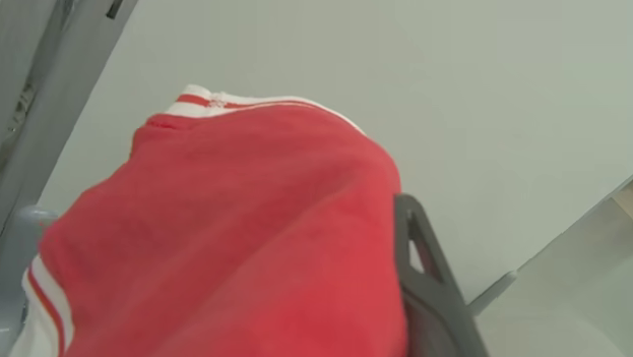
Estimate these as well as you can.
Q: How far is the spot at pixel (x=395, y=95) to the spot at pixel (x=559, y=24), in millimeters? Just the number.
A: 215
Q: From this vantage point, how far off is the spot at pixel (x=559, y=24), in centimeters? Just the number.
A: 56.2
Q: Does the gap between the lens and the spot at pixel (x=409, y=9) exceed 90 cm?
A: no
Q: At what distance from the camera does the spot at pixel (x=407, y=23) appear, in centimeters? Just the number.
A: 50.3
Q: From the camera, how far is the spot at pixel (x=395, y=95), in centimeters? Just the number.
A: 57.3
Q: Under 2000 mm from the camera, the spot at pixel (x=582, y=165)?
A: yes
